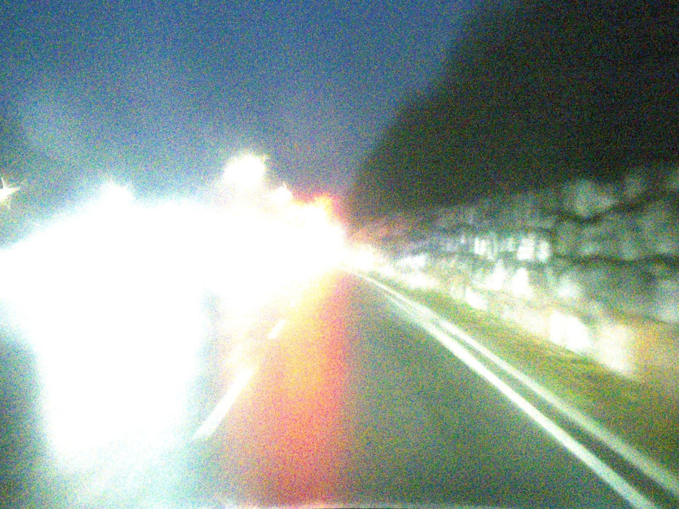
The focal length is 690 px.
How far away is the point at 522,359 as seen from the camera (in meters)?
8.83

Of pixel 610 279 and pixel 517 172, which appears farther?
pixel 517 172

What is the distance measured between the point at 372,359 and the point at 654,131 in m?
10.2

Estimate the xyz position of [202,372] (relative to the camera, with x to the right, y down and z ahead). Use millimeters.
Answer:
(-1671, 1370, 8437)

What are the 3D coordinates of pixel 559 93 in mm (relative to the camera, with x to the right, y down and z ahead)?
(7401, -5141, 22798)

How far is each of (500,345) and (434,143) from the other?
27.8 meters

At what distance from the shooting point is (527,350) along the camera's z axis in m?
9.23

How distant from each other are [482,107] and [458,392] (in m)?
24.6

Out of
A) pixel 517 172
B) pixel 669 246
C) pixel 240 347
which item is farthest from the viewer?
pixel 517 172

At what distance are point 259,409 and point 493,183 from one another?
73.3 feet

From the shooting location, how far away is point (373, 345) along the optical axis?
34.8ft

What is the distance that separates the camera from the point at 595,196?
364 inches

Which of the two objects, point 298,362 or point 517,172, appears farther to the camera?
point 517,172

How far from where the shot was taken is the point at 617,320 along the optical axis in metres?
7.95

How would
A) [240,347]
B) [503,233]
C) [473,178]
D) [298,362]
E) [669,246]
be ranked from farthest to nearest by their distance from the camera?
[473,178] → [503,233] → [240,347] → [298,362] → [669,246]

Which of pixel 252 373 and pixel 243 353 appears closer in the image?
pixel 252 373

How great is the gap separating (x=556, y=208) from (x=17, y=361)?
8321mm

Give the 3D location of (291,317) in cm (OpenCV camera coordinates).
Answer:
(-104, 130, 1495)

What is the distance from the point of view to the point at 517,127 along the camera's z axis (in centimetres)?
2306

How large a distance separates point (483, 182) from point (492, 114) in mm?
3144

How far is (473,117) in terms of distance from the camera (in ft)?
98.4

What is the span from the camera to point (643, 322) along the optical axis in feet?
24.0

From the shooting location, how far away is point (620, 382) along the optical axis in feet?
22.9
